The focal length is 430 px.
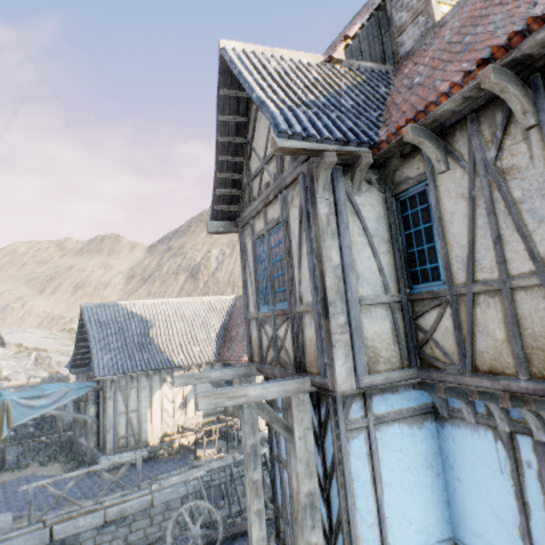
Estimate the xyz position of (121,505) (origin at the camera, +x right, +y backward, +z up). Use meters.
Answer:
(-4.43, -13.96, -6.84)

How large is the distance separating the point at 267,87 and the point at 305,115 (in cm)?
128

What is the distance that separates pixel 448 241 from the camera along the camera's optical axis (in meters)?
4.87

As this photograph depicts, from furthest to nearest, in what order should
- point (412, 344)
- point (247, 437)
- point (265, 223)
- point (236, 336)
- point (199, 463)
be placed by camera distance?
point (236, 336)
point (199, 463)
point (247, 437)
point (265, 223)
point (412, 344)

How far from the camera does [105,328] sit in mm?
19563

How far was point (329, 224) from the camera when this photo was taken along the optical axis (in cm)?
553

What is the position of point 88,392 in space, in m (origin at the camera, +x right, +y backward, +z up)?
(-7.37, -18.43, -4.70)

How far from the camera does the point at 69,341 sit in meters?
41.0

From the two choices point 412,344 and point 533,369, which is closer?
point 533,369

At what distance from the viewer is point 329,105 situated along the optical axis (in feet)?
20.0

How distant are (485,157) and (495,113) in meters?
0.45

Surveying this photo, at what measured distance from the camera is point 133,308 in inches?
826

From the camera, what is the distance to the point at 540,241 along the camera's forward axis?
3.75m

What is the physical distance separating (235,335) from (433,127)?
1720 cm

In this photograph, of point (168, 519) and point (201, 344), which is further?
point (201, 344)

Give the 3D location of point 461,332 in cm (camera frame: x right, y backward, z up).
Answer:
(214, -480, -65)

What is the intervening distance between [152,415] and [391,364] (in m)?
15.7

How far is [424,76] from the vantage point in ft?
19.1

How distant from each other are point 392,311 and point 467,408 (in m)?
1.50

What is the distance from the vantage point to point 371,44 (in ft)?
29.1

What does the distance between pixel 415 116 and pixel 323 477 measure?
16.2 feet

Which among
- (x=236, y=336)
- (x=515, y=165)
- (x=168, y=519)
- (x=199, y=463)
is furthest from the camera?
(x=236, y=336)

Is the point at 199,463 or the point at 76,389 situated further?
the point at 76,389
